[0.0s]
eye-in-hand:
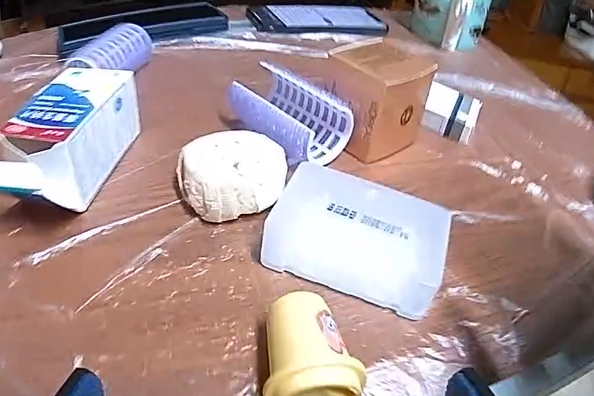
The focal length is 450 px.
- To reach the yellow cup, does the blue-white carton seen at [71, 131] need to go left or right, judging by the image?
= right
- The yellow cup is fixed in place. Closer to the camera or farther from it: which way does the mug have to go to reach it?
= closer
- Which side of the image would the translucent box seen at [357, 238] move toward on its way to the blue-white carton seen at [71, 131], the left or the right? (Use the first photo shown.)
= left
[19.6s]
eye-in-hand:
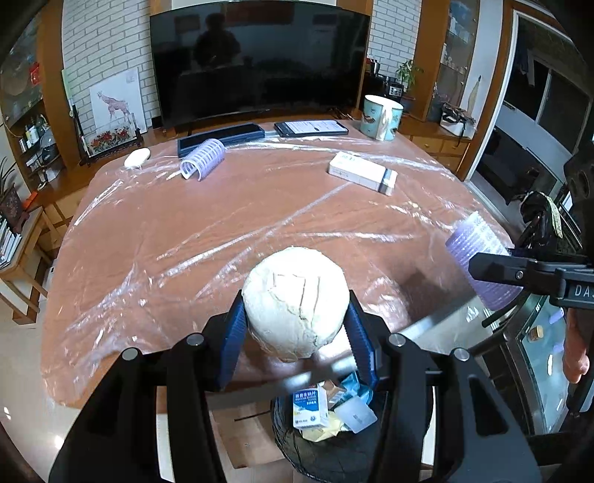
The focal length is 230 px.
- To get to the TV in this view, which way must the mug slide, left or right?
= left
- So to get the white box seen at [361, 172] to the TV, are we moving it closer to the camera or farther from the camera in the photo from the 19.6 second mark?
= farther
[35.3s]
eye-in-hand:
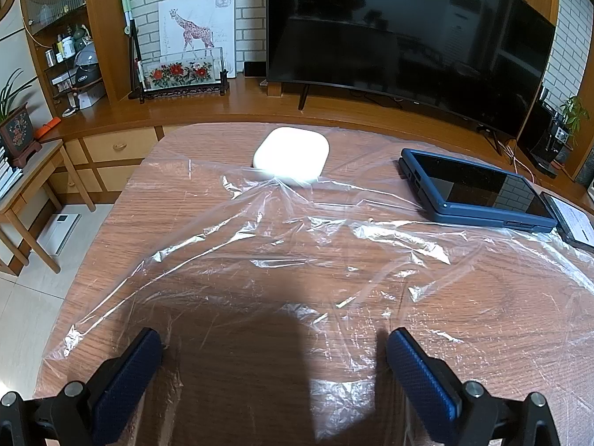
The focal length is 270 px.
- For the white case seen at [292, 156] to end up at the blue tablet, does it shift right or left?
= right
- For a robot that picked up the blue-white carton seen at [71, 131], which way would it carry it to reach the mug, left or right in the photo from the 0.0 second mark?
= right
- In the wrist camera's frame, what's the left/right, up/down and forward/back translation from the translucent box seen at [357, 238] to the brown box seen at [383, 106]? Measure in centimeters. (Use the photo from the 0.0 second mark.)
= right by 2.6, up by 7.7, forward by 4.6
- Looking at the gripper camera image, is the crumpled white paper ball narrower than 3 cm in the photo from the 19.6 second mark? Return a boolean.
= False
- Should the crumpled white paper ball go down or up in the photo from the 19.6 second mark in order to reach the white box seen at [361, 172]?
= up
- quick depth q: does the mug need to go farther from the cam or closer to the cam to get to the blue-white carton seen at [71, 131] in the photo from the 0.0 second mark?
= closer
